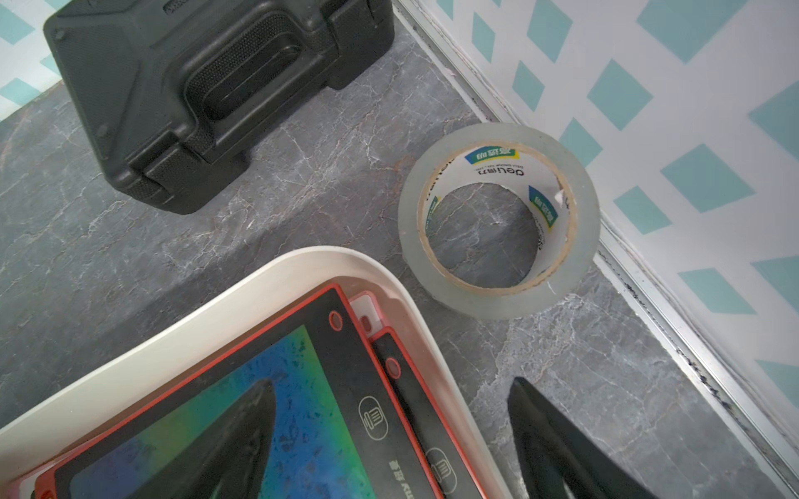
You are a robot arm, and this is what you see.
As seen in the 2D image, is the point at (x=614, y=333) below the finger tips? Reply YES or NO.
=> NO.
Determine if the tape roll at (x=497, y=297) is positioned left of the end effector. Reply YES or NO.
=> NO.
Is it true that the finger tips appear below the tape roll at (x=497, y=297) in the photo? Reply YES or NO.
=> YES.
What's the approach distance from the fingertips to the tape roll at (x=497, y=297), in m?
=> 0.051 meters.
